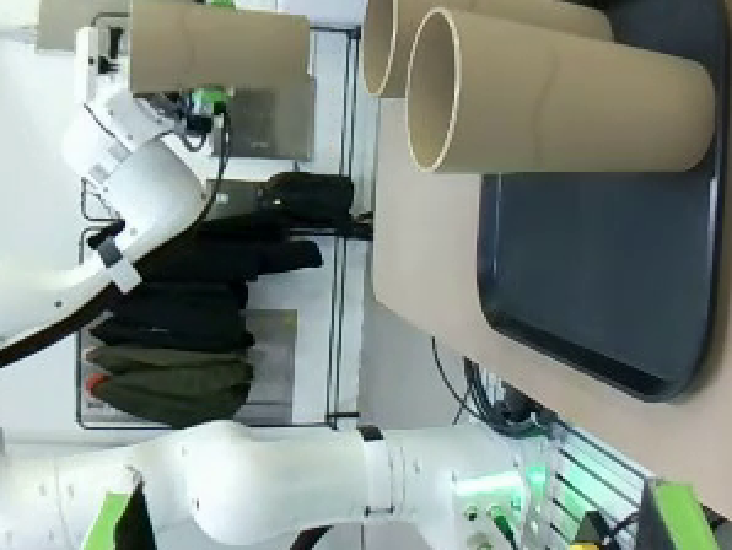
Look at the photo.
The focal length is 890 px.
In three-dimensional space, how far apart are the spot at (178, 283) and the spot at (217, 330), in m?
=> ~0.28 m
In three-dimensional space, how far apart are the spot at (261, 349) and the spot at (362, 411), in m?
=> ~0.61 m
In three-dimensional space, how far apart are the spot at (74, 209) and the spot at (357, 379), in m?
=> ~1.64 m
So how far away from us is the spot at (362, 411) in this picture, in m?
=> ~4.48 m
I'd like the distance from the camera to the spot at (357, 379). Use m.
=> ~4.49 m
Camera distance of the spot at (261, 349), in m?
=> ~4.33 m
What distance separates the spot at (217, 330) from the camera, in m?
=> ~4.03 m
